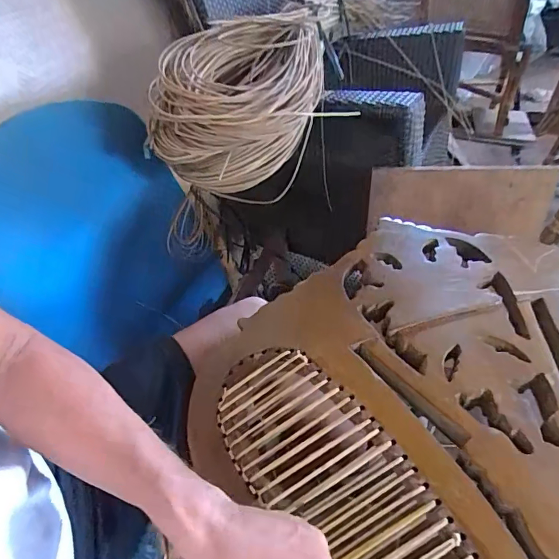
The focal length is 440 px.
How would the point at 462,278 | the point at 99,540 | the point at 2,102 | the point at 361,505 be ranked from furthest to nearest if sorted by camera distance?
the point at 2,102
the point at 462,278
the point at 99,540
the point at 361,505

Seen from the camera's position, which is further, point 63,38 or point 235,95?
point 63,38

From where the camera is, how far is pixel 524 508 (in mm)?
358

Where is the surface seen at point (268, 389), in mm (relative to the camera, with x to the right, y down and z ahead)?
(-13, 121, 477)

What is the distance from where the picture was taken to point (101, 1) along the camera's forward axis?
1.06 meters

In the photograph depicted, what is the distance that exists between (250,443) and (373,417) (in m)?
0.13

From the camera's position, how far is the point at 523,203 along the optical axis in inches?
34.28

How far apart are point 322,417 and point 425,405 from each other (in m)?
0.10

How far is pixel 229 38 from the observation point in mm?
754

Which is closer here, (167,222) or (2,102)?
(2,102)

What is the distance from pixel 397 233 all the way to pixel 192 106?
0.37m

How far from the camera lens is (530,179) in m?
0.85

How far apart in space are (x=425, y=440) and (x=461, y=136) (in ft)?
6.33

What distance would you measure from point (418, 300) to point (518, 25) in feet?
6.91

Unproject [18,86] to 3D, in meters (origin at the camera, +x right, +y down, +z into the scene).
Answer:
(-0.508, -0.373, 0.849)

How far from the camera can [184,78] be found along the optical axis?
72.6 centimetres

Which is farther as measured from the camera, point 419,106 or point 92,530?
point 419,106

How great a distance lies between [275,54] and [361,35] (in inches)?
22.58

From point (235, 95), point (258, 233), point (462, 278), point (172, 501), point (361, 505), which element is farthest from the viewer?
point (258, 233)

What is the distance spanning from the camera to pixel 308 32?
2.405 ft

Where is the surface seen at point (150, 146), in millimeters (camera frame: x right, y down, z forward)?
(-231, -236, 788)

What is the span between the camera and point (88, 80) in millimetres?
973

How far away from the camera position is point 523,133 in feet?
6.84
